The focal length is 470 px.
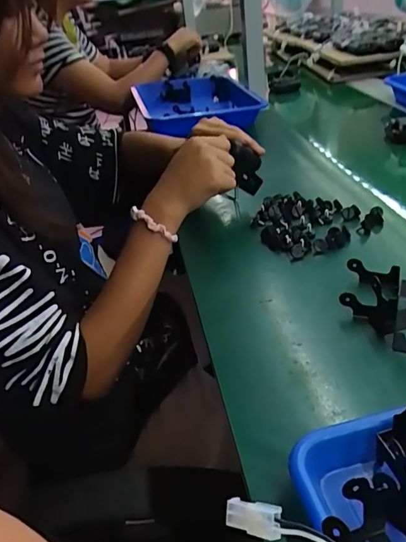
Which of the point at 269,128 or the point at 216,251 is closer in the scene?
the point at 216,251

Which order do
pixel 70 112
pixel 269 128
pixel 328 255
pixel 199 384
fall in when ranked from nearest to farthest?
pixel 328 255 → pixel 199 384 → pixel 269 128 → pixel 70 112

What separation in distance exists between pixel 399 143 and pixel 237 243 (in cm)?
45.8

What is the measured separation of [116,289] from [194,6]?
1.640 meters

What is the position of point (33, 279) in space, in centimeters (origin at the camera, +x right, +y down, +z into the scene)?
(-19.5, 1.0, 54.4)

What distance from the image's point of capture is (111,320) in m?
0.563

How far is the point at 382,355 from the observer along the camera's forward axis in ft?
1.396

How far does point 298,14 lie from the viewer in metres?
1.727

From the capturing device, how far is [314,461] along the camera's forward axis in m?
0.317

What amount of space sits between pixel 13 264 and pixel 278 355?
1.020ft

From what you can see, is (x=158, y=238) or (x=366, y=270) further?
(x=158, y=238)

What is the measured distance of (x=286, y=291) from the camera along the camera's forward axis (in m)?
0.503

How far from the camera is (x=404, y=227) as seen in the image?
1.973 feet

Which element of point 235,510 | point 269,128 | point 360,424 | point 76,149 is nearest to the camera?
point 235,510

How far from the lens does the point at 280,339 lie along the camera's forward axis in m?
0.439

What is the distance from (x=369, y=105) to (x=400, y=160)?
1.521 feet

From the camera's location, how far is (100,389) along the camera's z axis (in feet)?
1.875

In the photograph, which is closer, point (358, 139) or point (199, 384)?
point (199, 384)

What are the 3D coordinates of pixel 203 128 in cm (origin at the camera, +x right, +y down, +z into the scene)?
(0.1, -19.1, 63.3)

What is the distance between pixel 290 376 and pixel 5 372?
0.344 meters

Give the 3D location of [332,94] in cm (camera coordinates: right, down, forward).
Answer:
(34.8, -47.4, 126.0)

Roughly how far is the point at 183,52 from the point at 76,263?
0.826m

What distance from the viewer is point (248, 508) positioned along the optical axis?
197mm
